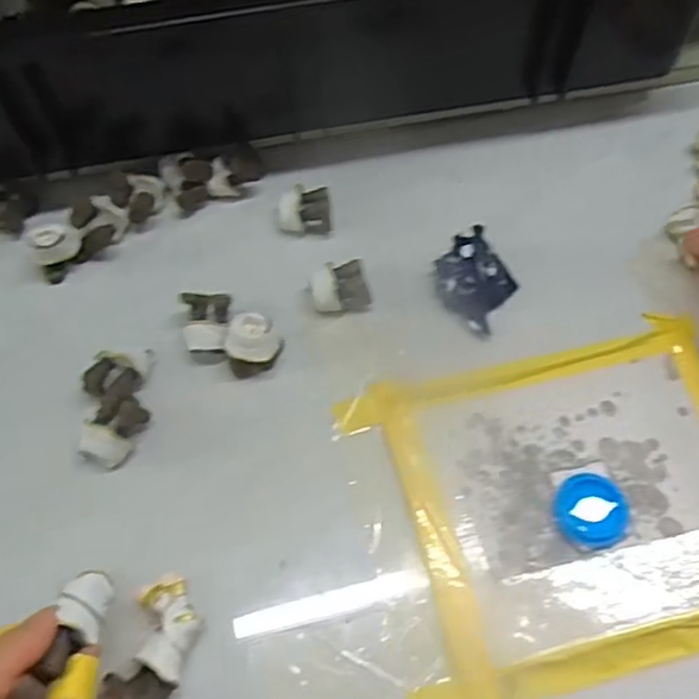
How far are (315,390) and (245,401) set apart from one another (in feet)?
0.105

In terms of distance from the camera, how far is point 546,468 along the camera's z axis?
1.029 feet

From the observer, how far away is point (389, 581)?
29.7cm

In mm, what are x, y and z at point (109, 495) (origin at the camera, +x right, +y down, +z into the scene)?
(-101, 61, 315)

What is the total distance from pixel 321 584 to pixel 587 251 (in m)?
0.211

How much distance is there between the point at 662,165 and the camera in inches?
15.79

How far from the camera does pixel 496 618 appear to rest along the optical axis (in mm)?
287

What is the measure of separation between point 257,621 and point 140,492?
74mm

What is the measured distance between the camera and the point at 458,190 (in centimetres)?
39.0

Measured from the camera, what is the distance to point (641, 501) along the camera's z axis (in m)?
0.309

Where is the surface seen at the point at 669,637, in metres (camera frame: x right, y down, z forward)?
(0.122, 0.110, 0.282)

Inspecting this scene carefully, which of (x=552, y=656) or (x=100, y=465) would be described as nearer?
(x=552, y=656)

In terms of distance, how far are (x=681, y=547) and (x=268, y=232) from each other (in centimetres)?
23.9

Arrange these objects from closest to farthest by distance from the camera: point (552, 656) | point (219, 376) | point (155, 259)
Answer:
point (552, 656)
point (219, 376)
point (155, 259)

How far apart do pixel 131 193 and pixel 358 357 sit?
145 mm

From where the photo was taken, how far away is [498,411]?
0.327 metres

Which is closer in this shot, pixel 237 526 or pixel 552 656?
pixel 552 656

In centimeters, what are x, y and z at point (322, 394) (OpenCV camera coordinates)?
(-1.2, 2.0, 33.6)

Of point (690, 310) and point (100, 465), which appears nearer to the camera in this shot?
point (100, 465)

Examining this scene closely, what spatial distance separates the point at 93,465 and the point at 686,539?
250 millimetres

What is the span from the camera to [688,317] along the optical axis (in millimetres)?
350

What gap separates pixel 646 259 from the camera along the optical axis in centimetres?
37.0

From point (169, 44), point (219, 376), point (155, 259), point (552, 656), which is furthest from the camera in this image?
point (169, 44)
